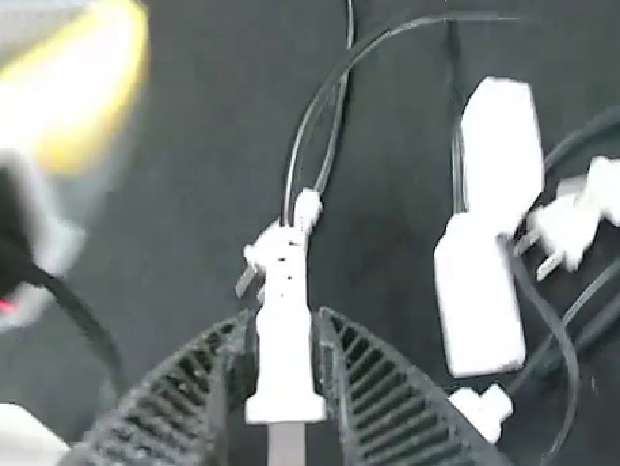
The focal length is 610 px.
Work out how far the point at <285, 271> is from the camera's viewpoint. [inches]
roughly 5.4 inches
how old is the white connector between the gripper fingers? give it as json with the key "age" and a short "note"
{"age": null, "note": "can't tell its age from a photo"}
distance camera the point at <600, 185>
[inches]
roughly 9.0 inches
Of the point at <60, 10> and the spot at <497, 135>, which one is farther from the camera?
the spot at <497, 135>
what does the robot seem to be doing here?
handling a white cable connector
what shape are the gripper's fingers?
tapered and curved, with ribs
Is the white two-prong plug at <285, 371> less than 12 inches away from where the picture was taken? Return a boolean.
true
